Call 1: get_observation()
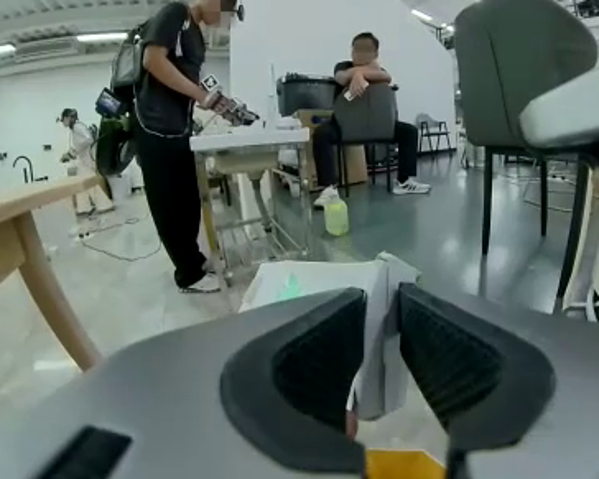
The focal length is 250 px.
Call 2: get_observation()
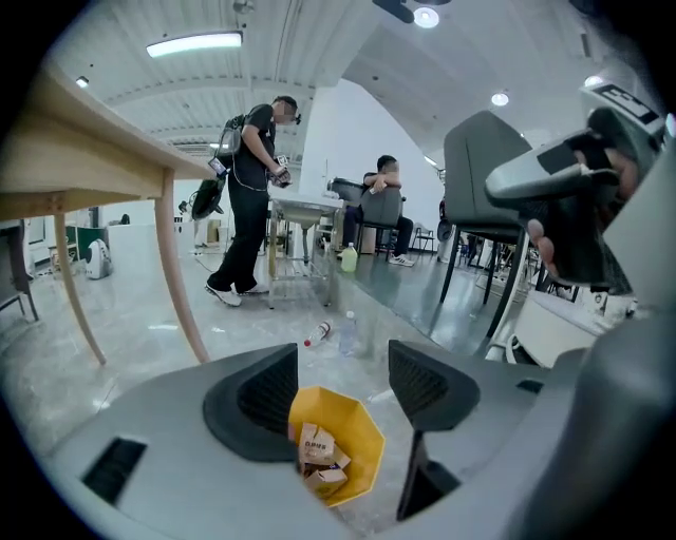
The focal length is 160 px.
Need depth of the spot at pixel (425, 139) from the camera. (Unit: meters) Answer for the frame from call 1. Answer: 3.56 m.
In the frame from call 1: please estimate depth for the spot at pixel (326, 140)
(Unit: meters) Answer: 1.52 m.
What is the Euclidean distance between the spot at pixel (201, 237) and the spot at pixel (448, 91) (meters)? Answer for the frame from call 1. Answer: 4.68 m.
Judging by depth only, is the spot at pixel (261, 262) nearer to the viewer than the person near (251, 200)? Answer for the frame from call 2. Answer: Nope.
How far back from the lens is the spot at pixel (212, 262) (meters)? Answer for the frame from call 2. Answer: 1.98 m.
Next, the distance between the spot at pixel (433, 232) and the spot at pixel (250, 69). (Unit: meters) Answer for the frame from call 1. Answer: 1.75 m.
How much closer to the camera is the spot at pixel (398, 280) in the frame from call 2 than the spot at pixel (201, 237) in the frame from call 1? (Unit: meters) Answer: 1.12 m.
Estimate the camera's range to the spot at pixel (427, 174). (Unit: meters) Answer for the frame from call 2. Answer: 3.64 m.
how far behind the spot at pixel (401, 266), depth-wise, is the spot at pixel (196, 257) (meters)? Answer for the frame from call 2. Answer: 0.38 m.
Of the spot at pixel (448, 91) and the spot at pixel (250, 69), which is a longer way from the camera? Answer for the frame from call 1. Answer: The spot at pixel (448, 91).
